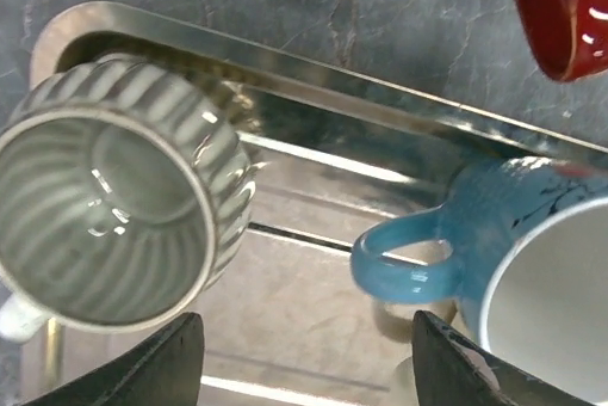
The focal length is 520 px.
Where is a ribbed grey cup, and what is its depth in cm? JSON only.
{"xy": [116, 185], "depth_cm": 25.2}
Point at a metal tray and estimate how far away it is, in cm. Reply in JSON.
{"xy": [361, 143], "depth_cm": 24.7}
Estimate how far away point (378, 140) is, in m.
0.246
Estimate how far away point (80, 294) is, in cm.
21.4
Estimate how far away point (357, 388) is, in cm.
31.7
